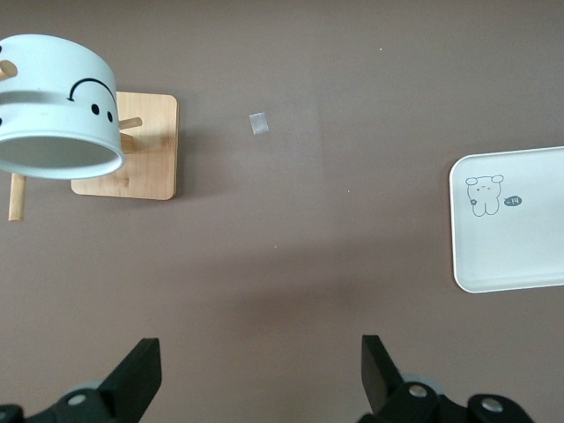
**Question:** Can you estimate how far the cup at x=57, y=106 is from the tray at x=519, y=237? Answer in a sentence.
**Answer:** It's about 0.626 m.

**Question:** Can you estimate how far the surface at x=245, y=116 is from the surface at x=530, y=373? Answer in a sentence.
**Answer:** It's about 0.627 m.

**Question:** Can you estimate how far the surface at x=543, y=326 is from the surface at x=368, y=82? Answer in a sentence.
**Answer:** It's about 0.488 m.

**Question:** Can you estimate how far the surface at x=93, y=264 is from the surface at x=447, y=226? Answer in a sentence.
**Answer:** It's about 0.571 m.

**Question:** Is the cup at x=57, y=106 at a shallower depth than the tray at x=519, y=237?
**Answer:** Yep

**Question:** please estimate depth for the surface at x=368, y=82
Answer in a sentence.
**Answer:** It's 0.521 m away.

